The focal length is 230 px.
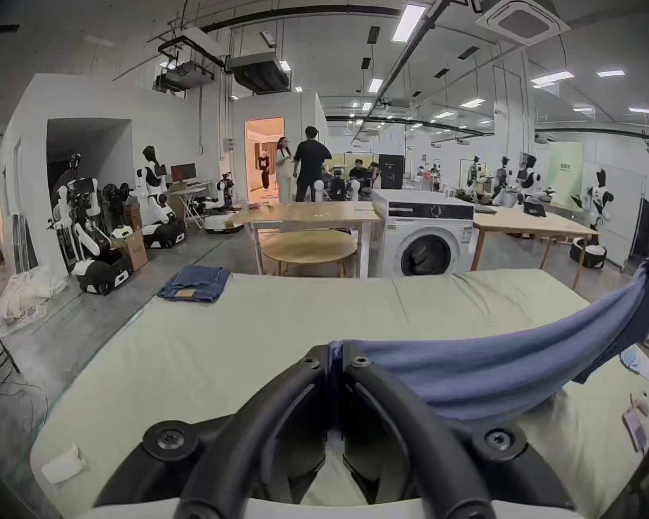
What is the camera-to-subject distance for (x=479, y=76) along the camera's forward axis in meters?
4.509

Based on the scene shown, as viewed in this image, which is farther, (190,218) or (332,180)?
(190,218)

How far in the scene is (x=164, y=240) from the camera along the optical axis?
277.4cm

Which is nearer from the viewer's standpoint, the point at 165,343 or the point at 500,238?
the point at 165,343

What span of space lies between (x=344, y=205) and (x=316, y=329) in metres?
1.193

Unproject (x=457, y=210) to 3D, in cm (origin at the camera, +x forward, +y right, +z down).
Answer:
(119.8, 79.8, -28.5)

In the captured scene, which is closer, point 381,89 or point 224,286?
point 224,286

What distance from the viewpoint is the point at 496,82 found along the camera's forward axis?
3.855 meters

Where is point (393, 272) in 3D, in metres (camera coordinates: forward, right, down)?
(1.383, 0.432, 0.087)

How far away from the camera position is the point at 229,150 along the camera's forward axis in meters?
5.305

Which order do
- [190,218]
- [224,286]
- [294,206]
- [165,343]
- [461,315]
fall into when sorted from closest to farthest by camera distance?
[165,343], [461,315], [224,286], [294,206], [190,218]

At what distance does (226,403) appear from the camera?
1.341 ft

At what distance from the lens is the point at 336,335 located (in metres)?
0.642

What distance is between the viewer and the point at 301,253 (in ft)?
5.272

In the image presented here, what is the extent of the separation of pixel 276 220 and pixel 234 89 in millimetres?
6148

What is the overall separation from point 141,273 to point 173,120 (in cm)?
407.4

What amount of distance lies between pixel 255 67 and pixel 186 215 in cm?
343.5

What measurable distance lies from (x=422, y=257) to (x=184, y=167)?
5.099 metres

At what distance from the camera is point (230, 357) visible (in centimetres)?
54.0

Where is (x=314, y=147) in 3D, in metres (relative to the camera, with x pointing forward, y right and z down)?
(3.296, -0.166, -1.761)

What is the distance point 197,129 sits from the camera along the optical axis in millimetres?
4583

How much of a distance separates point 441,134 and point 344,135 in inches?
136.42

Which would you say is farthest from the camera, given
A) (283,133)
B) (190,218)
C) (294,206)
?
(283,133)
